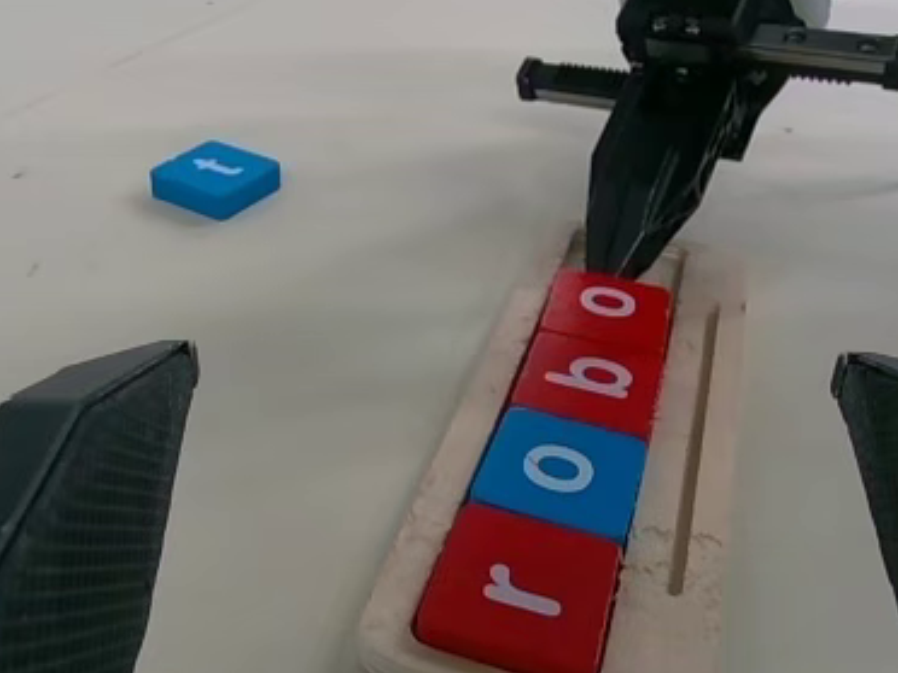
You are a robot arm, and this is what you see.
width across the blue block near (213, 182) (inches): 1.4
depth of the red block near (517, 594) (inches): 6.8
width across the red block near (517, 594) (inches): 1.3
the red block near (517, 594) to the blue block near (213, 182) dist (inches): 7.5
